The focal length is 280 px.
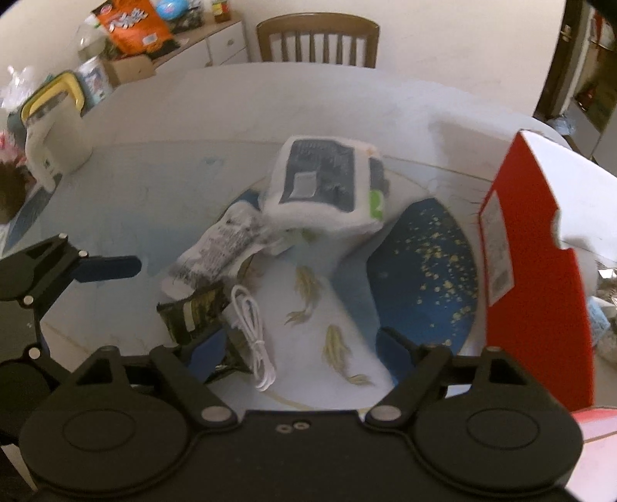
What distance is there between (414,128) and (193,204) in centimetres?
27.8

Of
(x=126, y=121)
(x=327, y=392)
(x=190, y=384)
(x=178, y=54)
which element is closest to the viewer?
(x=190, y=384)

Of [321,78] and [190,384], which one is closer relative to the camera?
[190,384]

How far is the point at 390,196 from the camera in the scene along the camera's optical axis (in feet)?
0.82

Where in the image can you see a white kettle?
(53, 142)

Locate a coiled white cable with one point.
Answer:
(253, 334)

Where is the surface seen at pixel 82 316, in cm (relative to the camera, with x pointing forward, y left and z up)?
(19.9, 19.9, -4.9)

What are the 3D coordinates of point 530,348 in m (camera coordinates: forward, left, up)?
(0.121, -0.133, -0.050)

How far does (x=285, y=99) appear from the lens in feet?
1.19

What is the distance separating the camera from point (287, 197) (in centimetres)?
20.3

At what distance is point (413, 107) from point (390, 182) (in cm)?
18.1

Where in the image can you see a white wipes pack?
(324, 189)

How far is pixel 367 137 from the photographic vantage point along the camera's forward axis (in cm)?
30.3

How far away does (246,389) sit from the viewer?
169 mm

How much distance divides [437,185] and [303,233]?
14.7cm

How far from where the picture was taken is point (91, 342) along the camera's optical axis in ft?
0.61

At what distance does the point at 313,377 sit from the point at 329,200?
12.2 cm

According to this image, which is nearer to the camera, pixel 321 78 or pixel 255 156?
pixel 255 156

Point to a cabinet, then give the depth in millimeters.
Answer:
(226, 43), 615 millimeters

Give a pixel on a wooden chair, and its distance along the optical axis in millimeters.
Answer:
[318, 24], 718 millimeters

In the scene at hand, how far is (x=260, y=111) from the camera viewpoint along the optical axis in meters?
0.35

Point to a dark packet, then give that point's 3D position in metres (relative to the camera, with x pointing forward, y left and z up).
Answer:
[194,311], at (0.177, 0.071, -0.032)

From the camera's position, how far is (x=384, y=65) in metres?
0.84
